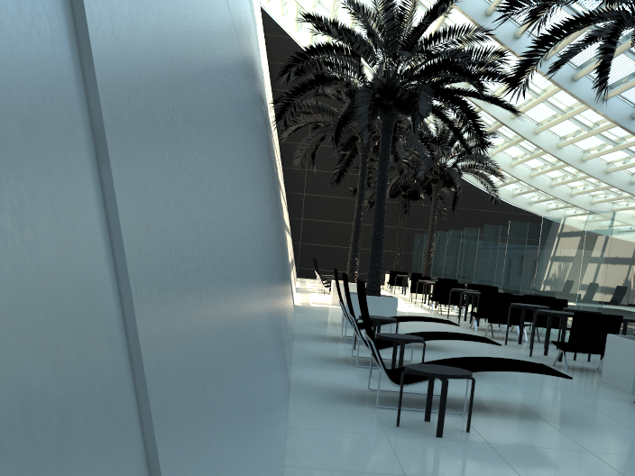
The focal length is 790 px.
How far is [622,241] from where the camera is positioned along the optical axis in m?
14.7

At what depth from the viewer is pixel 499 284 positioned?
23.2m

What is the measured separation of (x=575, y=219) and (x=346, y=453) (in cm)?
1329

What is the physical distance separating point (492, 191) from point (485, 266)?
619 centimetres

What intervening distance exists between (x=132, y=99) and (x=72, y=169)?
484 mm

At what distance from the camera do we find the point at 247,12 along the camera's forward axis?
12467 mm

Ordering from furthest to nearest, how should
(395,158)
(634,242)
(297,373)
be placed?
(395,158) → (634,242) → (297,373)

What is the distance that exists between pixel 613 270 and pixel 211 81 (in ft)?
42.2

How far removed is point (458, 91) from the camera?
15.8m

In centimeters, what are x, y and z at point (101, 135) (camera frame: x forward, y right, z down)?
(132, -35, -16)

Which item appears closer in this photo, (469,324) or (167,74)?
(167,74)

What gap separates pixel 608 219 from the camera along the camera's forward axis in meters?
15.3

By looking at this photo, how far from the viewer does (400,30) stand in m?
15.2

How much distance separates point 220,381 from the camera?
233 cm

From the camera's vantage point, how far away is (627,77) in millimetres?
20786

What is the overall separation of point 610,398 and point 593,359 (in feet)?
14.6

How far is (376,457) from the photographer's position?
5371 millimetres

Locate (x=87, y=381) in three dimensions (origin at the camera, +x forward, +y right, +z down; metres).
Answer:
(1.04, -0.31, 0.19)

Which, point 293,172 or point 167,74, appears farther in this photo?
point 293,172

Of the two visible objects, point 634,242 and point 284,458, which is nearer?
point 284,458

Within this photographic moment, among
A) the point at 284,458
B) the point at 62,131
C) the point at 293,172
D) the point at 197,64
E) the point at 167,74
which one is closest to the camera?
the point at 62,131

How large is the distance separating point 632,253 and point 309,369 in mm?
7651

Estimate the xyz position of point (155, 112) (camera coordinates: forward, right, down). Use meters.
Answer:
(1.88, -0.38, -0.29)
